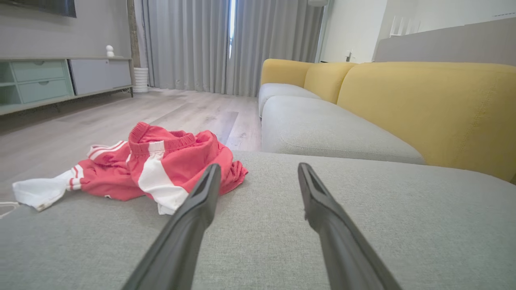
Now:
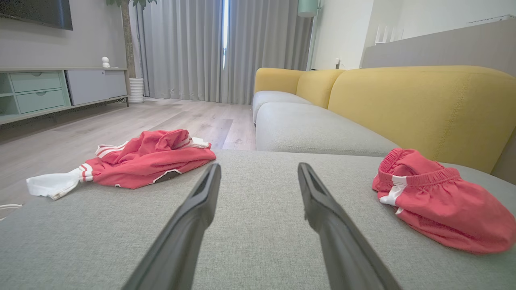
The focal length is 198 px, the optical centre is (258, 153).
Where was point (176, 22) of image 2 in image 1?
[182, 10]
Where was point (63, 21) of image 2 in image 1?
[68, 8]
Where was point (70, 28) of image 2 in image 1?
[73, 15]
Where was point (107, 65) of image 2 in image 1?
[111, 54]
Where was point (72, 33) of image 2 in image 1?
[76, 21]
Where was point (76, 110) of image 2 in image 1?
[80, 100]
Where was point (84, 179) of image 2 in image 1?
[72, 187]
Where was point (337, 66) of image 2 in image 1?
[347, 58]
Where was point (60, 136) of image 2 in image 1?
[63, 126]
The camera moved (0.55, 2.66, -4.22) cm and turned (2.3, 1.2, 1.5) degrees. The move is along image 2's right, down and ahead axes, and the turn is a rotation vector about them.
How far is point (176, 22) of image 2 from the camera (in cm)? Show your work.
Match in image 1: (182, 10)
Lens distortion: small
With the camera's turn undone = (182, 10) rotated by (-2.3, -1.2, -1.5) degrees = (176, 23)
Shift in y = 23 − 22 = 1 px, too small to triangulate
Depth by eye ≈ 328.1 cm
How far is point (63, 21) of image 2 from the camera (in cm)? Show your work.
Match in image 1: (68, 8)
Lens distortion: too large to triangulate
Depth by eye ≈ 185.4 cm
